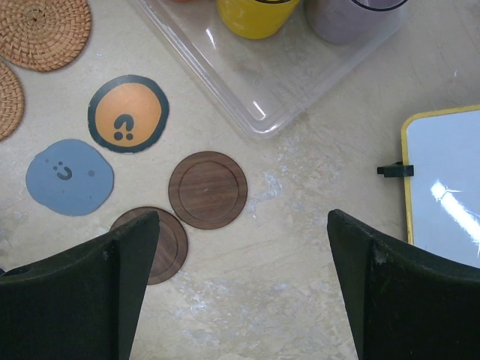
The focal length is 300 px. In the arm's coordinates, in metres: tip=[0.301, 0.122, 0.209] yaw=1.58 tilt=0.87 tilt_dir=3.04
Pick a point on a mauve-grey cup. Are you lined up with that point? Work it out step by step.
Mauve-grey cup: at (340, 22)
Going straight down, the gripper lands at: (221, 193)
Gap right in the picture ≈ 0.122 m
Gap up in the picture ≈ 0.180 m
Picture right, in the arm's axes = (cos(yaw), sin(yaw)) = (cos(1.58), sin(1.58)) = (-0.009, 1.000)
Picture up, in the arm's axes = (-sin(yaw), cos(yaw)) = (-1.000, -0.009)
Move = gap right * picture right + gap up * picture up = 0.122 * (-0.009, 1.000) + 0.180 * (-1.000, -0.009) = (-0.181, 0.120) m
New position = tip + move = (0.301, 0.122) + (-0.181, 0.120) = (0.120, 0.242) m
Length of the move = sqrt((-0.181)^2 + 0.120^2) = 0.217 m
Lined up (within 0.02 m)? 0.217 >= 0.02, so no
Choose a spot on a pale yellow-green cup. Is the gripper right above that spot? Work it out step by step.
Pale yellow-green cup: at (253, 19)
Going straight down, the gripper lands at: (221, 193)
Gap right in the picture ≈ 0.030 m
Gap up in the picture ≈ 0.175 m
Picture right, in the arm's axes = (cos(yaw), sin(yaw)) = (cos(1.58), sin(1.58)) = (-0.009, 1.000)
Picture up, in the arm's axes = (-sin(yaw), cos(yaw)) = (-1.000, -0.009)
Move = gap right * picture right + gap up * picture up = 0.030 * (-0.009, 1.000) + 0.175 * (-1.000, -0.009) = (-0.175, 0.028) m
New position = tip + move = (0.301, 0.122) + (-0.175, 0.028) = (0.126, 0.150) m
Length of the move = sqrt((-0.175)^2 + 0.028^2) = 0.177 m
Lined up (within 0.02 m)? 0.177 >= 0.02, so no
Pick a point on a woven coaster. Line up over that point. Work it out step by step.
Woven coaster: at (43, 33)
Going straight down, the gripper lands at: (221, 193)
Gap right in the picture ≈ -0.187 m
Gap up in the picture ≈ 0.172 m
Picture right, in the arm's axes = (cos(yaw), sin(yaw)) = (cos(1.58), sin(1.58)) = (-0.009, 1.000)
Picture up, in the arm's axes = (-sin(yaw), cos(yaw)) = (-1.000, -0.009)
Move = gap right * picture right + gap up * picture up = -0.187 * (-0.009, 1.000) + 0.172 * (-1.000, -0.009) = (-0.170, -0.189) m
New position = tip + move = (0.301, 0.122) + (-0.170, -0.189) = (0.131, -0.067) m
Length of the move = sqrt((-0.170)^2 + (-0.189)^2) = 0.254 m
Lined up before moving (within 0.02 m)? 0.254 >= 0.02, so no
